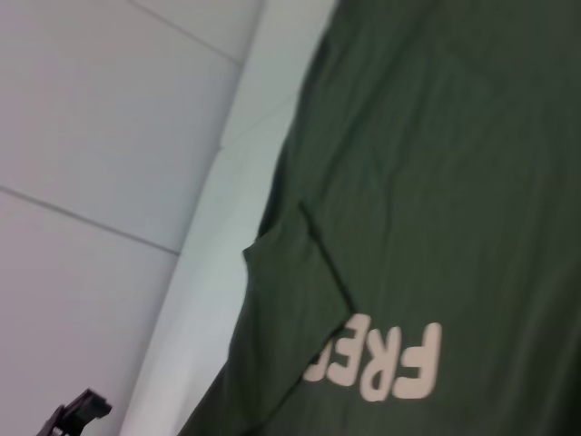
Question: How much distance separates the camera from the lettering at column 381, row 361?
Answer: 37.1cm

Question: depth of the shirt at column 436, row 227
Answer: 37.3cm

Question: Depth to the spot at pixel column 26, row 278, please.
Answer: 85.3cm

Question: Camera-to-spot at pixel column 459, row 338 range?
Answer: 31.8cm

Question: What's the range from the camera to the spot at pixel column 528, row 163?
Answer: 32.3cm

Question: Which one is farther, camera-wise: the spot at pixel column 126, row 410 or the spot at pixel column 547, row 185?
Answer: The spot at pixel column 126, row 410

Question: Which has the larger distance to the camera, the spot at pixel column 357, row 337 or the spot at pixel column 492, row 293?
Answer: The spot at pixel column 357, row 337

Question: Next, the distance between the spot at pixel column 357, row 337 and the lettering at column 381, row 361.
Answer: 3.7cm

